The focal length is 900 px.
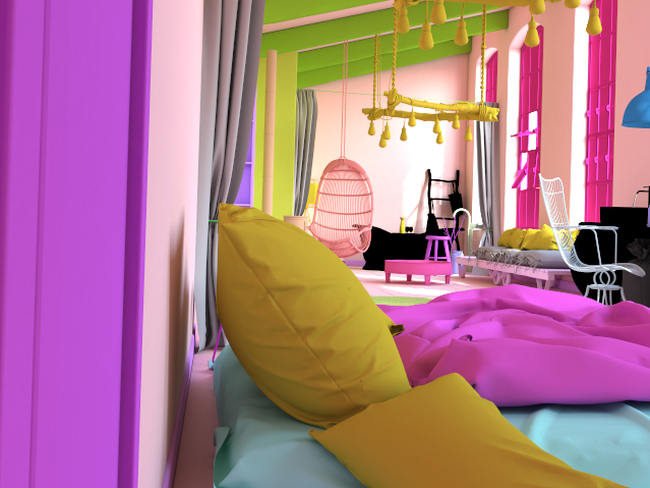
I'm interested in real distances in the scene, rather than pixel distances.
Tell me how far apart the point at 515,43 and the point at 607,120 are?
3.43 m

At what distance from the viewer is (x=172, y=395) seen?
2.71 metres

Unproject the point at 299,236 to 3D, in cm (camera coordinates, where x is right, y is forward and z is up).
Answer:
(-7, 252, 2)

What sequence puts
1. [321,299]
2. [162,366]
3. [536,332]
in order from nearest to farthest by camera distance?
1. [162,366]
2. [321,299]
3. [536,332]

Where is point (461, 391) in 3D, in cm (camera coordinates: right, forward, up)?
(35, 229, -37)

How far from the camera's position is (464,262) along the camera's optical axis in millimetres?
12951

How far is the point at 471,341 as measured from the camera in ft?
8.81

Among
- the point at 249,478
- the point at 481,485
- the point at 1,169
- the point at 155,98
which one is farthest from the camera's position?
the point at 249,478

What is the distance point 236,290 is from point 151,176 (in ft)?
2.74

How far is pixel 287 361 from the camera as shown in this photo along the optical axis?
7.86ft

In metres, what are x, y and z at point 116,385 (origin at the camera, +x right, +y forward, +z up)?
(-0.28, 1.25, -0.19)

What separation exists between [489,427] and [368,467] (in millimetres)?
302

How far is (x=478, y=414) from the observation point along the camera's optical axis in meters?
2.18

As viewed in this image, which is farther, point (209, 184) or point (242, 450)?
point (209, 184)

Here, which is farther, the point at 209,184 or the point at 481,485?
the point at 209,184

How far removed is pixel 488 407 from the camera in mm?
2235

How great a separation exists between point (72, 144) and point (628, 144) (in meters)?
9.51

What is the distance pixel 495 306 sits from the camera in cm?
376

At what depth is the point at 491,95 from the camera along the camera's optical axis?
50.0ft

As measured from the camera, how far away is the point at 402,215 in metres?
15.8

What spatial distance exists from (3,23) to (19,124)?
5cm

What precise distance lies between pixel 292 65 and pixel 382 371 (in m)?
10.3

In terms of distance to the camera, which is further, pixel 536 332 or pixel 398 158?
pixel 398 158
